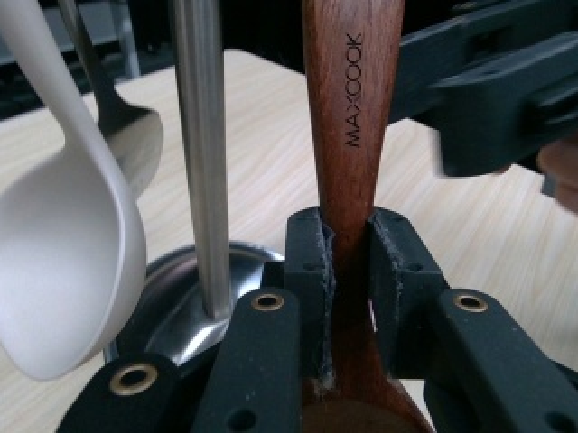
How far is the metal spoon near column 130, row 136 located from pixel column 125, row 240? approx. 3.2 inches
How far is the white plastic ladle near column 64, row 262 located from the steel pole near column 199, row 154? approx. 2.7 inches
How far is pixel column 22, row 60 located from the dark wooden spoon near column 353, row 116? approx. 3.6 inches
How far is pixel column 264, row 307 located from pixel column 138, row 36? approx. 95.7 inches
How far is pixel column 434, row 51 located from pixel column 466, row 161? approx. 2.3 inches
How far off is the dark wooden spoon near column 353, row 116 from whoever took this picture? approx. 3.2 inches
